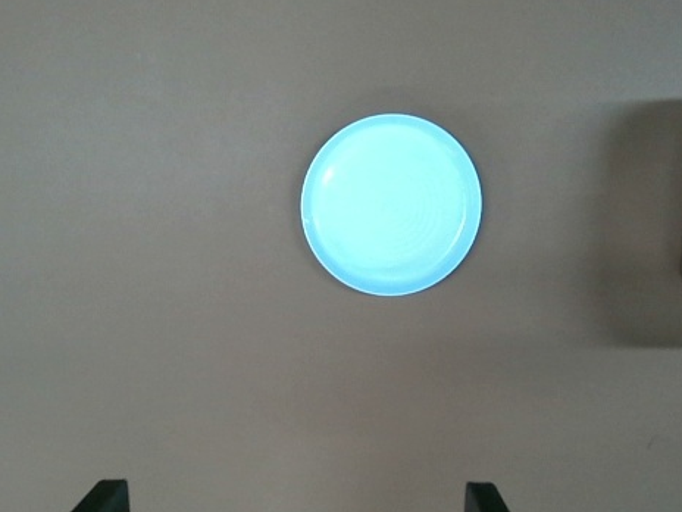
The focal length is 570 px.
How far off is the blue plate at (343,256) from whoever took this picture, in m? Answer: About 0.615 meters
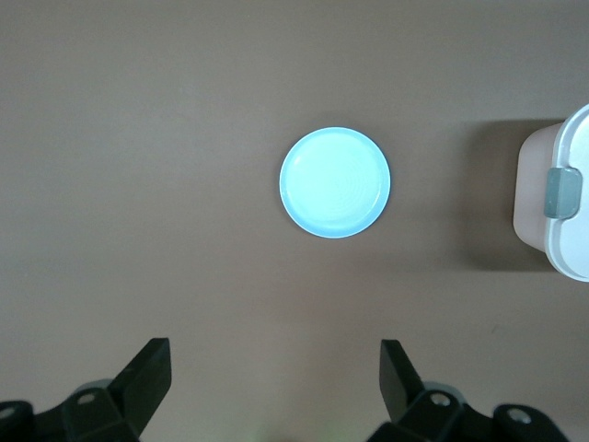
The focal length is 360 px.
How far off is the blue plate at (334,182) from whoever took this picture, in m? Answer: About 0.613 meters
